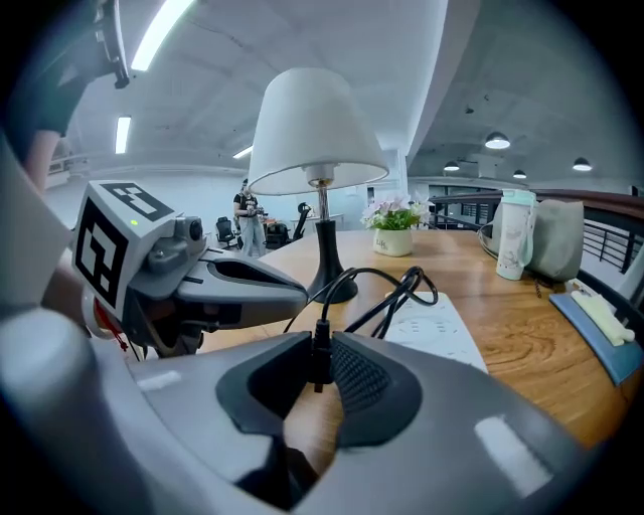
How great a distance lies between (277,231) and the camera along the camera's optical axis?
225.5 cm

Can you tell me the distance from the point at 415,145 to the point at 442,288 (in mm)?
3541

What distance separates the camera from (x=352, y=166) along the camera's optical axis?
22.6cm

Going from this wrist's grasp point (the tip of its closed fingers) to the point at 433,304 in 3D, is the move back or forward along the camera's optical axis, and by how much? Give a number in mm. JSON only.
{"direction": "forward", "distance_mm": 56}

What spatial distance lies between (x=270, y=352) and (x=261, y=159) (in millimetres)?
183

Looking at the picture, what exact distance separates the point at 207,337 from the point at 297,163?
0.888 feet

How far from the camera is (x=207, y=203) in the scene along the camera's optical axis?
4.040 metres

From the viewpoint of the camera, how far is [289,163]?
5.14 inches

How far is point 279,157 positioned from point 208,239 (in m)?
5.351

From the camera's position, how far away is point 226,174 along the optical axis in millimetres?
4485

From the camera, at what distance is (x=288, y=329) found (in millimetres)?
206

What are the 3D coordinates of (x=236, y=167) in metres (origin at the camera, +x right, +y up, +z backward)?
(-2.816, 2.992, -4.218)

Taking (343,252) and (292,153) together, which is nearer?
(292,153)

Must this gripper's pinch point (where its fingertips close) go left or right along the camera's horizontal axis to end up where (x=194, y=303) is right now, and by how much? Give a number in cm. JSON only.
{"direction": "left", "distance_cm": 7.3}

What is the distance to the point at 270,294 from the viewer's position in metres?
0.110

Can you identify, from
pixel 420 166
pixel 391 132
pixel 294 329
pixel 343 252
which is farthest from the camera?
pixel 420 166

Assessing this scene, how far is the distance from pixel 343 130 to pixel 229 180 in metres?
6.163

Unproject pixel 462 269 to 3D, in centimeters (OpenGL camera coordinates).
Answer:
(33.8, -2.7, -29.0)

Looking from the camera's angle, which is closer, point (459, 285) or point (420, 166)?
point (459, 285)

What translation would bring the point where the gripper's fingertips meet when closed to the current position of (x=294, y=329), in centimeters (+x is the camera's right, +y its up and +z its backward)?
(-3.3, -5.0, -9.8)

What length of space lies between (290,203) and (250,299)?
4.566 metres

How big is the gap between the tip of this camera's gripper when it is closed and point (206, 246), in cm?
12.7

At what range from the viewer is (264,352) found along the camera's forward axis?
0.226 feet

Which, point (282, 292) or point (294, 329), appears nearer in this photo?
point (282, 292)

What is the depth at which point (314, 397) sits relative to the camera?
0.356ft

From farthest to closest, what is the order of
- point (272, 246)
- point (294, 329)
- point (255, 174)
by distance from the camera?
point (272, 246)
point (294, 329)
point (255, 174)

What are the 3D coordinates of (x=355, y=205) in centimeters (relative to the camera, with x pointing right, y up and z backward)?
(89.8, 139.3, -389.4)
